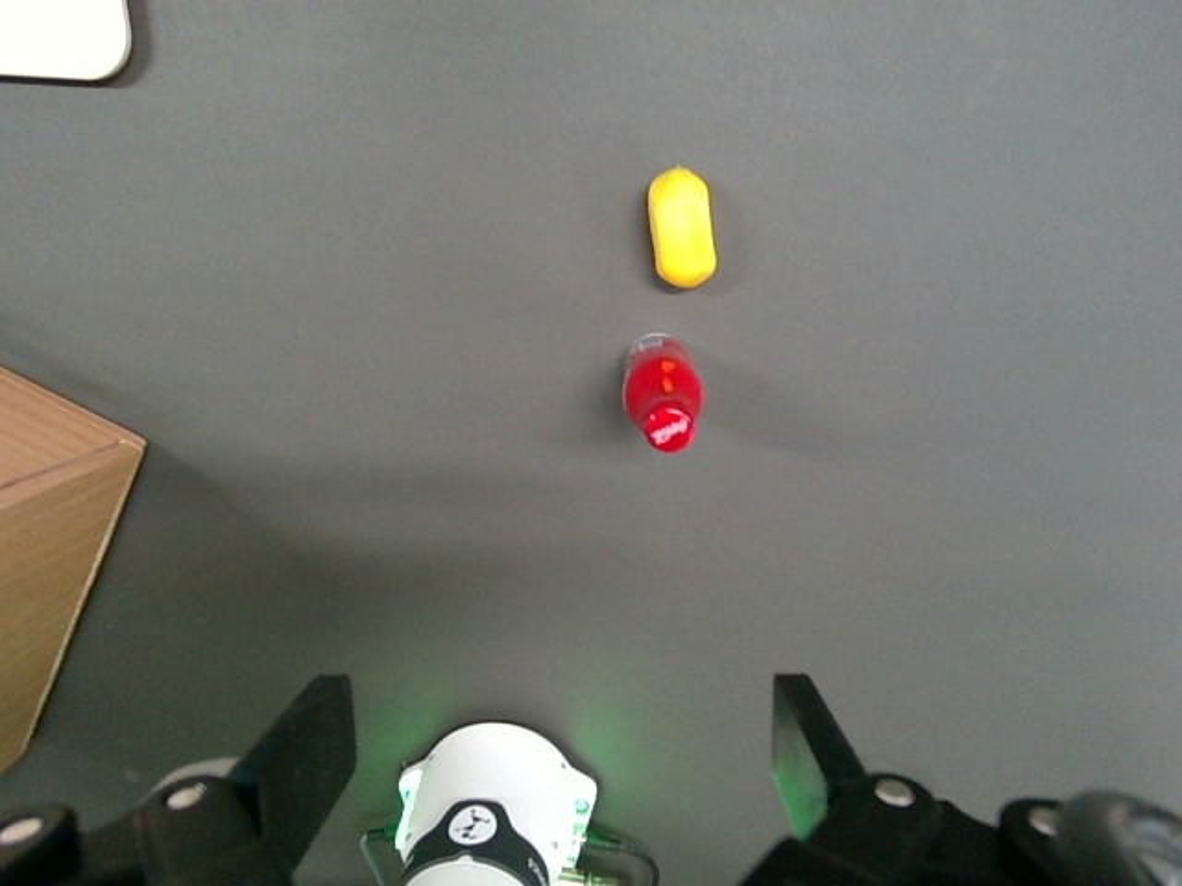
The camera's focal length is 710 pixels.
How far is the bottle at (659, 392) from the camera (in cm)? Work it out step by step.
True size ≈ 4.9 cm
Edge pixels: (623, 390), (700, 395)
Size in the image = √((700 − 623)² + (395 − 390)²) = 77 px
Depth = focal length × true size / size in the image = 710 × 4.9 / 77 = 45.2 cm
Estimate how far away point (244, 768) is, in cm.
10.8
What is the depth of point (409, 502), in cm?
60.5
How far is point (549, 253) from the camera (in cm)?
54.2
